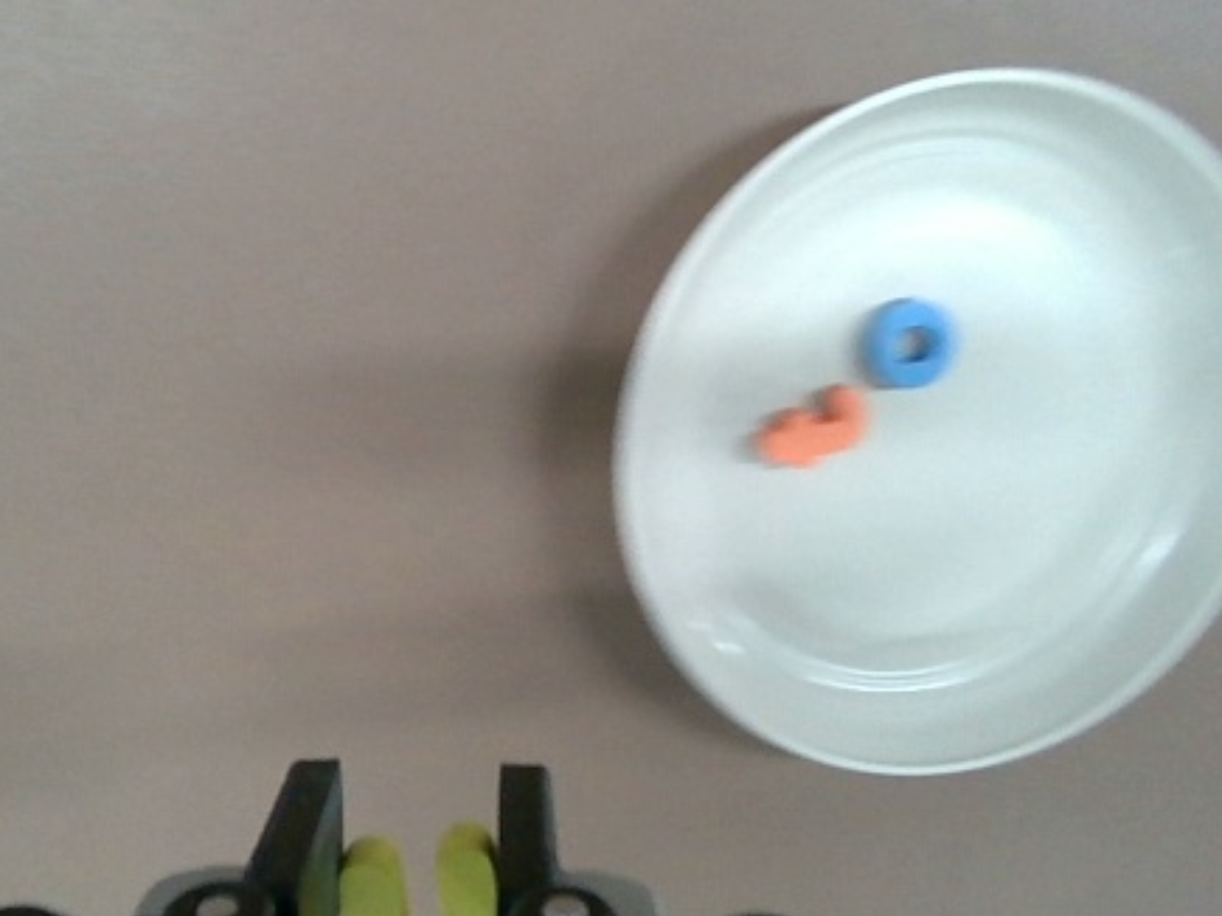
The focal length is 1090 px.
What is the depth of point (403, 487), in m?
0.305
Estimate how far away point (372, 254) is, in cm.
28.9
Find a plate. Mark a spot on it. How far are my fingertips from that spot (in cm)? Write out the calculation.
Where the fingertips would meet: at (424, 830), depth ≈ 16.4 cm
Plate: at (948, 597), depth ≈ 33.1 cm
Ahead = object depth − fingertip depth = 33.1 − 16.4 = 16.7 cm
Right of the fingertips ≈ 14.9 cm
Down from the fingertips ≈ -1.0 cm
Distance = √(ahead² + right² + down²) = √(16.7² + 14.9² + (-1.0)²) = 22.4 cm
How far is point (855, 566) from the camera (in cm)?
32.3
